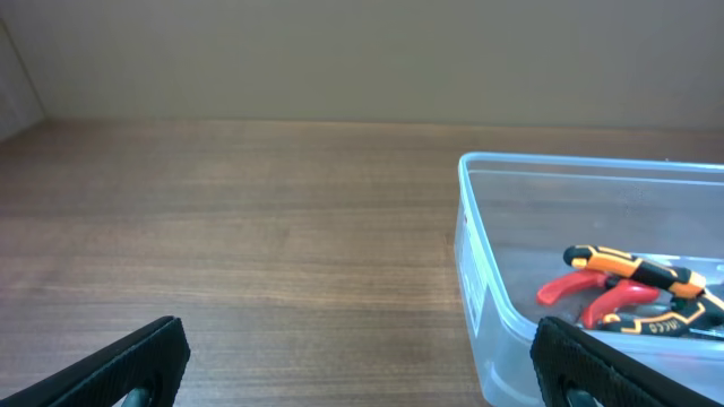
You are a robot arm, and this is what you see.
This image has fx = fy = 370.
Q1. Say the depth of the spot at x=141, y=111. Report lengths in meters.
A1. 0.616 meters.

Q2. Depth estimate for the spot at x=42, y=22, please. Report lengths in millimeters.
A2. 538 millimeters.

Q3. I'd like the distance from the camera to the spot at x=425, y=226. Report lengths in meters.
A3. 0.395 meters.

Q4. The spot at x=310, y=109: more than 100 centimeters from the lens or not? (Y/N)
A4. N.

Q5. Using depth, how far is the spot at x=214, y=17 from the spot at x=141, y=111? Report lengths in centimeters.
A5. 21.2 centimeters.

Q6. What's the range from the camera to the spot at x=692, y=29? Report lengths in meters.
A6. 0.523 meters.

